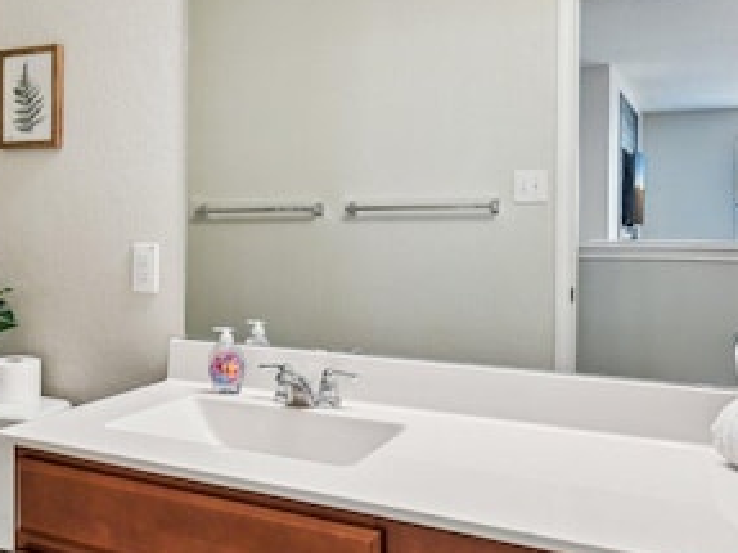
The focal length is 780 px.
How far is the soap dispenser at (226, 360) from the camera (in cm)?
172.7
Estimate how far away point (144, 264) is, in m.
1.940
